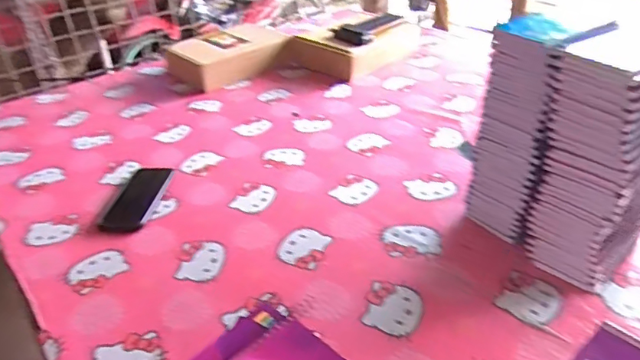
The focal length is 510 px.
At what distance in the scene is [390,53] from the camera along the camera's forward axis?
1278mm

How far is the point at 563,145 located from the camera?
583mm

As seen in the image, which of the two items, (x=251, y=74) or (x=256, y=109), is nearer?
(x=256, y=109)

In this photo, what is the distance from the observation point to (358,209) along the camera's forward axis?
0.796 meters

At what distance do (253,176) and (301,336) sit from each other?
0.479m

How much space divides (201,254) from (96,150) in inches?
16.50

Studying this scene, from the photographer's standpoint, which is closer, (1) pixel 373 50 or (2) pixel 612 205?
(2) pixel 612 205

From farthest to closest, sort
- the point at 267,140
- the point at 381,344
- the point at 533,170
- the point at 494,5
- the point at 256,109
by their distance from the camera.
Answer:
the point at 494,5
the point at 256,109
the point at 267,140
the point at 533,170
the point at 381,344

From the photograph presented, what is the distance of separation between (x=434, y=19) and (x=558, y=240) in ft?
5.440

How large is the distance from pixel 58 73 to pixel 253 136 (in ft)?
2.086

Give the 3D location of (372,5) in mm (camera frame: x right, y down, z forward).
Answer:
(193, -641, 1872)

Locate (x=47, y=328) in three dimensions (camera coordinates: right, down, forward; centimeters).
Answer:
(-33.7, 18.3, 62.8)

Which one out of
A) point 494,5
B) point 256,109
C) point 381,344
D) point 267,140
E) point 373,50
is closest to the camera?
point 381,344

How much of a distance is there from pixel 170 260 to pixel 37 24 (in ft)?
2.713

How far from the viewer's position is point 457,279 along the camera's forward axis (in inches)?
25.87

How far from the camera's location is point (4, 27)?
47.27 inches

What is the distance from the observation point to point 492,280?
2.136 feet

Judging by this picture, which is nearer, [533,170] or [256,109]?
[533,170]

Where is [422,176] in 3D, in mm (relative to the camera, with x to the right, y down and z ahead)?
(175, -6, 863)

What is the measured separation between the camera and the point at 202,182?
0.880m

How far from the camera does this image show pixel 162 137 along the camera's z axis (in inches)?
40.39

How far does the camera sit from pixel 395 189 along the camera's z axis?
0.834 metres

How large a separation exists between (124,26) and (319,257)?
1042 mm
